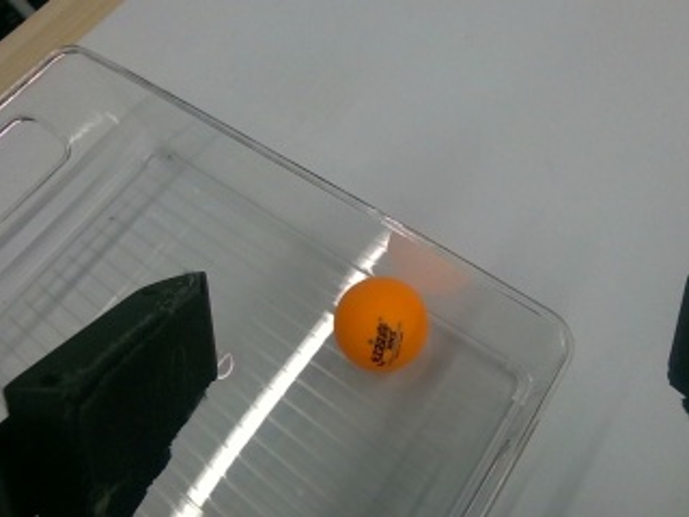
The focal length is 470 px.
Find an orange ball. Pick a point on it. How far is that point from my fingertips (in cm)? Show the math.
Where the fingertips would meet: pixel (440, 289), depth: about 11.4 cm
Orange ball: pixel (380, 315), depth: about 18.5 cm
Ahead = object depth - fingertip depth = 18.5 - 11.4 = 7.1 cm
Right of the fingertips: about -1.8 cm
Down from the fingertips: about 1.5 cm
Distance = sqrt(ahead^2 + right^2 + down^2) = sqrt(7.1^2 + (-1.8)^2 + 1.5^2) = 7.5 cm
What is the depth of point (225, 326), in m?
0.238
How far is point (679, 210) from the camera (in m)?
0.239
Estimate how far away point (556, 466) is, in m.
0.200
